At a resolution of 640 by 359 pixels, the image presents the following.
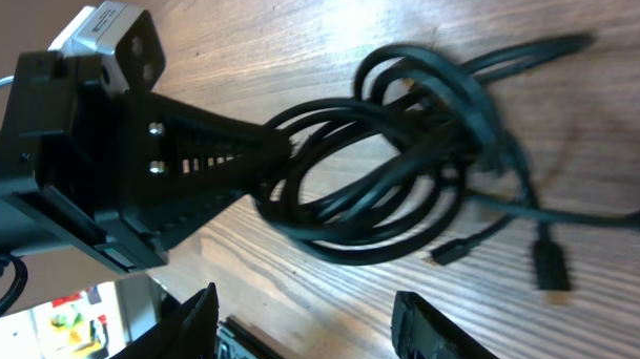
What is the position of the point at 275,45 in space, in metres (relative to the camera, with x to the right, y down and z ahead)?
(-0.044, -0.132, 0.335)

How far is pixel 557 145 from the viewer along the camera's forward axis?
19.1 centimetres

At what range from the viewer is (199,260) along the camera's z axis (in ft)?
1.864

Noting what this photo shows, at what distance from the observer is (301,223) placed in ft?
0.516

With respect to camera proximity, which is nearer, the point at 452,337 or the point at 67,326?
the point at 452,337

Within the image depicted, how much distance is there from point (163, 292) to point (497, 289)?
7.543 feet

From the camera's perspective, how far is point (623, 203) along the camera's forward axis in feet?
0.578

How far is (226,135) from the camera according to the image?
0.538 ft

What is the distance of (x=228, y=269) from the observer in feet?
1.634

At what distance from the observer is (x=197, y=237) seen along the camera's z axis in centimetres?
55.7

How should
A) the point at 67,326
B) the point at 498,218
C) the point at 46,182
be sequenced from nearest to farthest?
the point at 46,182
the point at 498,218
the point at 67,326

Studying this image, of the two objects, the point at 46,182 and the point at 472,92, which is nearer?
the point at 46,182

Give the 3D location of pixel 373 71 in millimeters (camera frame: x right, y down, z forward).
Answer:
(41, -82, 261)

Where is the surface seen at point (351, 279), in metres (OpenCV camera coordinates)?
(0.030, 0.095, 0.323)

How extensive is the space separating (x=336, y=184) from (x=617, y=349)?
21.1 centimetres

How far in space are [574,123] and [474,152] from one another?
0.167ft

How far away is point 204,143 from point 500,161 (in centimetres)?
16.9

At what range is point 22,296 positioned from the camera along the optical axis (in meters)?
0.630

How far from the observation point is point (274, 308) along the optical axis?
1.406ft

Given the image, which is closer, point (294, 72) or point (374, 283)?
point (374, 283)

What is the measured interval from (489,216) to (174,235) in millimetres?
190

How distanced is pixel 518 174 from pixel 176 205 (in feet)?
0.619

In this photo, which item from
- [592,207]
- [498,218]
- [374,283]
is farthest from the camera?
[374,283]
